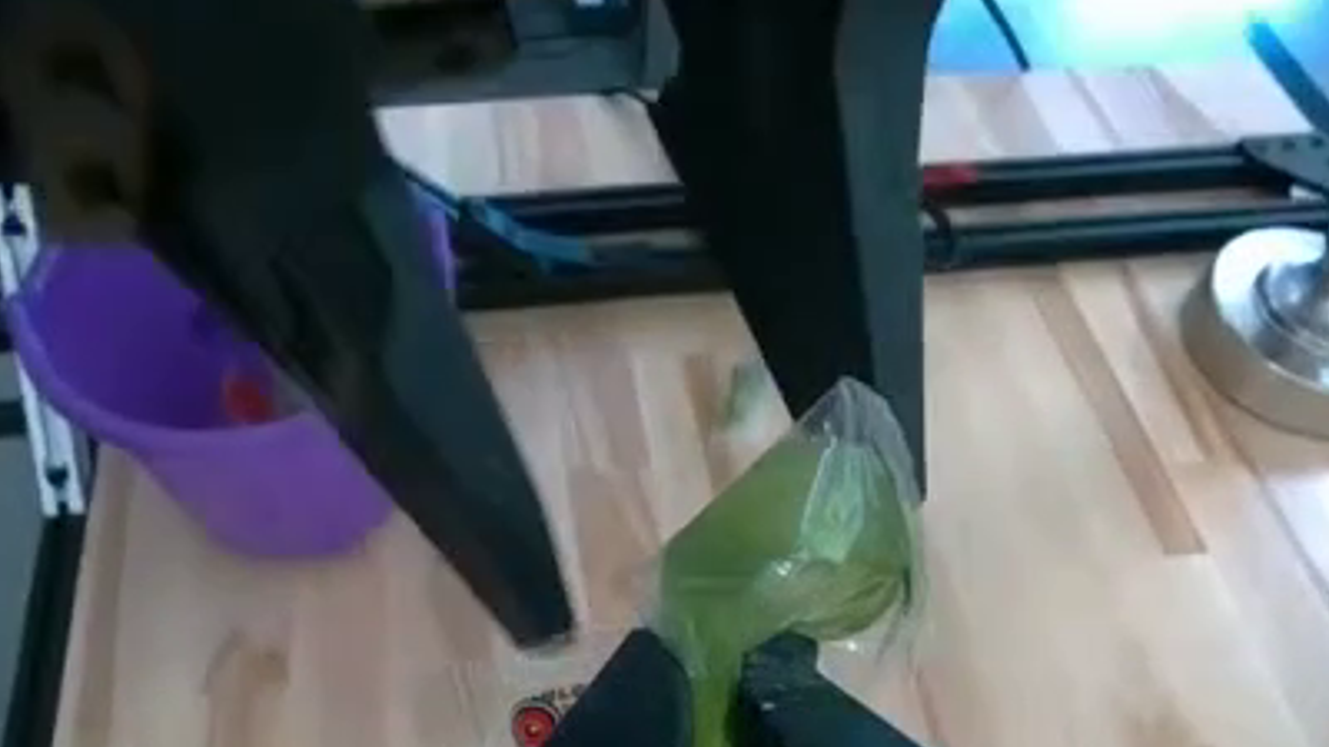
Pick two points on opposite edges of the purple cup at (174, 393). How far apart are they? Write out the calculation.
True span ≈ 16.8 cm
Edge pixels: (34, 271), (349, 546)
Apparent span = sqrt((349 - 34)^2 + (546 - 271)^2) = 418 px
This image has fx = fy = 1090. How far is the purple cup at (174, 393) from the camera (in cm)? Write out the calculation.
Distance = focal length * true span / apparent span = 1090 * 16.8 / 418 = 43.8 cm
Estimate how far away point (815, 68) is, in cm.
12.9
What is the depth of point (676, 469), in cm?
54.3
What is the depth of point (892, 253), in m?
0.132
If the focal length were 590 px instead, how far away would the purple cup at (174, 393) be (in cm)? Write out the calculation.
Distance = focal length * true span / apparent span = 590 * 16.8 / 418 = 23.7 cm
